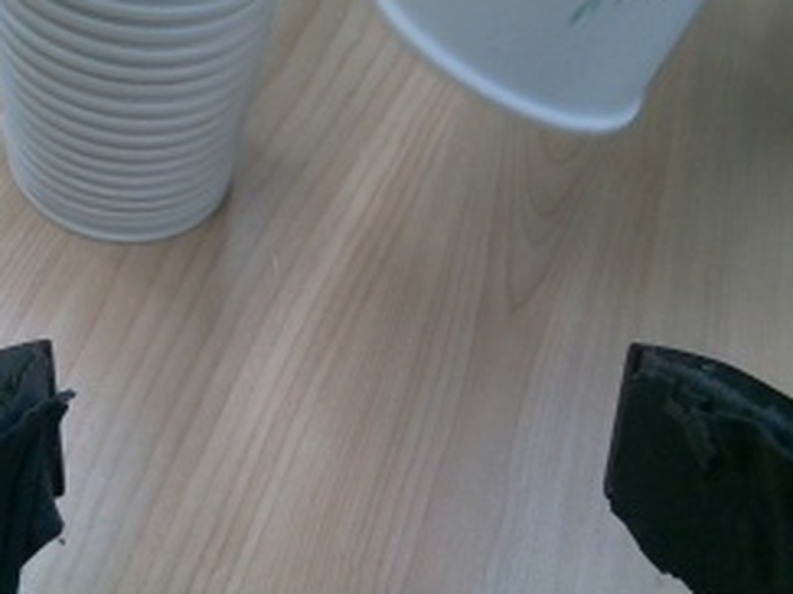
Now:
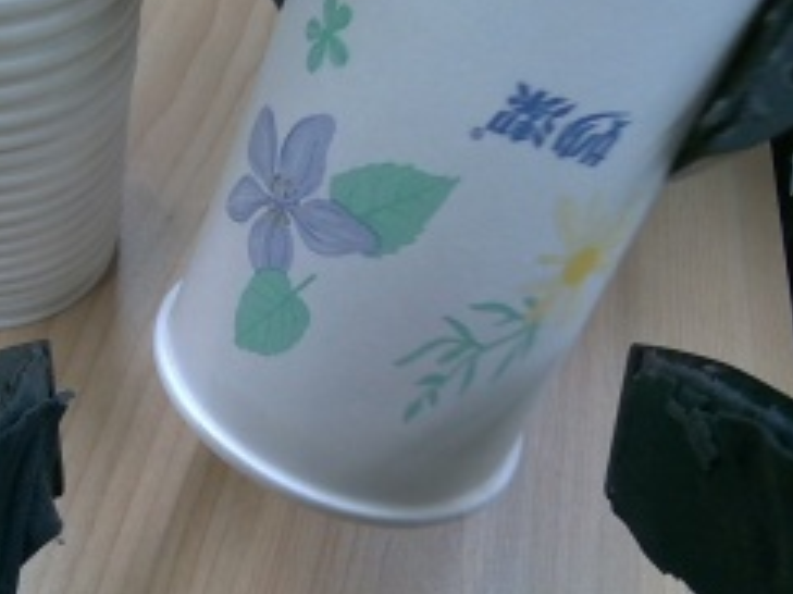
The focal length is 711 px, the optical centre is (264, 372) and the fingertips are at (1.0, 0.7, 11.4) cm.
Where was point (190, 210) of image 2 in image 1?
[292, 162]
